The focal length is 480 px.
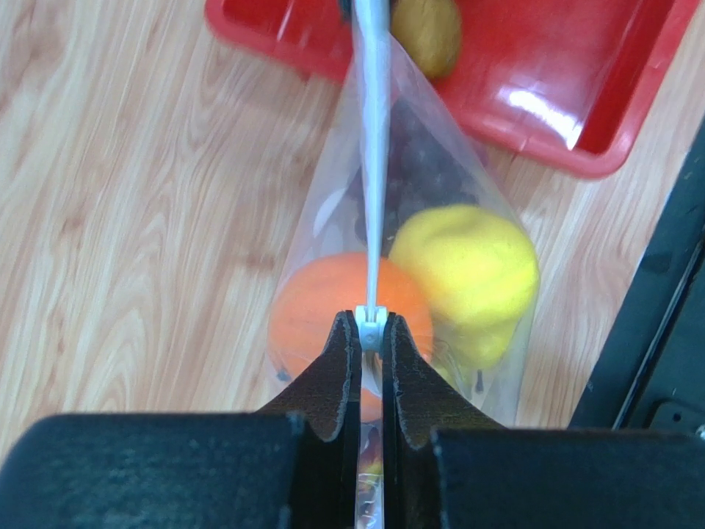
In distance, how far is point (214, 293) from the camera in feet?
1.379

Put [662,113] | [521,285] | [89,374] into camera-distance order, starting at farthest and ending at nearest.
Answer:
[89,374]
[662,113]
[521,285]

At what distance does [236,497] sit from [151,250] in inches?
17.16

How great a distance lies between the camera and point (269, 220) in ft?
1.334

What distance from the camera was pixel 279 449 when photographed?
0.033 m

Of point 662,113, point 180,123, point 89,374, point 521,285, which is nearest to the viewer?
point 521,285

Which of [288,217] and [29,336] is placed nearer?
[288,217]

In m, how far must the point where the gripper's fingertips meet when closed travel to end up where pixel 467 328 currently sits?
0.079

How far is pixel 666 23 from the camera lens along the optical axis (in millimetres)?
268

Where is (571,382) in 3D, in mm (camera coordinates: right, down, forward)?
(171, 92, 361)

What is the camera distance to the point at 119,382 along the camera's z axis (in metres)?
0.443

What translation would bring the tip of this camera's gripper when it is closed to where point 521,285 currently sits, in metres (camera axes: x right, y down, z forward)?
(0.070, -0.011, 0.066)

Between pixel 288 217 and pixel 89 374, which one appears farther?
pixel 89 374

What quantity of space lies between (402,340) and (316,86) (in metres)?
0.320

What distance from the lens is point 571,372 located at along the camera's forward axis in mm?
361

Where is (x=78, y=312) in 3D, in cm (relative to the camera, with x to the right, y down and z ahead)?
(-25.2, 4.4, 44.9)

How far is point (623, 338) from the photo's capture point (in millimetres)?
361

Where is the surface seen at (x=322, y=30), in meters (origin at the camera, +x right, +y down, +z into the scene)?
(-0.024, -0.189, 0.387)

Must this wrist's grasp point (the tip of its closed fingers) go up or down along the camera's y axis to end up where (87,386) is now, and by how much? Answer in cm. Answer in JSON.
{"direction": "down", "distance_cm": 9.2}

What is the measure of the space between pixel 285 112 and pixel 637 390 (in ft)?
1.181

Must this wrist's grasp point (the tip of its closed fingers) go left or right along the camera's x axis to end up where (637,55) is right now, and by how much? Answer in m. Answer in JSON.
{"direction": "right", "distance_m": 0.178}

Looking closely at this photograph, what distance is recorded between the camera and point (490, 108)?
0.362m

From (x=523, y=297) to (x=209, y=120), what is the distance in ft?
1.029

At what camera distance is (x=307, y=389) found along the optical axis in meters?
0.090

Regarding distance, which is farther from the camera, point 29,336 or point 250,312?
point 29,336

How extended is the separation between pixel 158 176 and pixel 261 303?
14.5 cm

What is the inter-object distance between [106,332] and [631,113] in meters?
0.452
